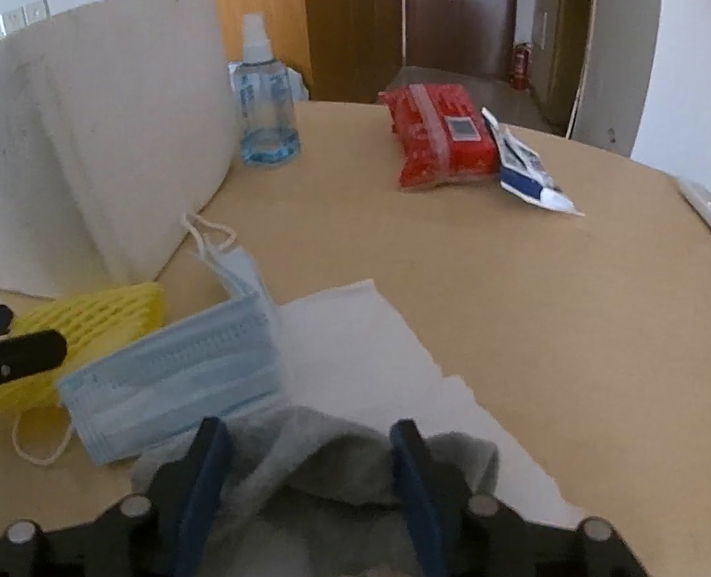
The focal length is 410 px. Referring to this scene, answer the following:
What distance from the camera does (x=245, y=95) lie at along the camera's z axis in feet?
0.917

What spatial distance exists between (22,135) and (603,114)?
1.979 m

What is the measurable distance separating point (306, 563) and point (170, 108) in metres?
0.234

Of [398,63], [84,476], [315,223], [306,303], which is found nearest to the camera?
[84,476]

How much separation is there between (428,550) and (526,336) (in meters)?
0.140

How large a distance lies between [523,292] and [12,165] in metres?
0.267

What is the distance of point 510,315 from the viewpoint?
0.197 m

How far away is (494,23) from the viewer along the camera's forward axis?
2947 mm

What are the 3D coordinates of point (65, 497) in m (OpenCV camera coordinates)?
(-0.118, 0.085, 0.119)

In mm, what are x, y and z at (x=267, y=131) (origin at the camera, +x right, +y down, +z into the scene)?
(-66, -126, 300)

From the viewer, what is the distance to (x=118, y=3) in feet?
0.440

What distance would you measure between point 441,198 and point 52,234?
0.242 meters

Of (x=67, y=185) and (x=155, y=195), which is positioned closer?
(x=67, y=185)

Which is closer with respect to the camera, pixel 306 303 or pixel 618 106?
pixel 306 303

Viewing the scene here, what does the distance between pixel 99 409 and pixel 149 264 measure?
0.336 feet

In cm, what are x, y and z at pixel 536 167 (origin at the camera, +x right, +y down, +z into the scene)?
(14.6, -9.8, 29.2)

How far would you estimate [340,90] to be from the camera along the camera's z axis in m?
1.842

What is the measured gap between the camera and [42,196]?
0.144 metres

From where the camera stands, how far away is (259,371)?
0.466 ft

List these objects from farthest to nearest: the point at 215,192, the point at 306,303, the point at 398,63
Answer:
1. the point at 398,63
2. the point at 215,192
3. the point at 306,303

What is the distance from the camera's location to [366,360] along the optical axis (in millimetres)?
175

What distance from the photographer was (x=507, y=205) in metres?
0.272

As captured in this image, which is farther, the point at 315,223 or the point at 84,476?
the point at 315,223
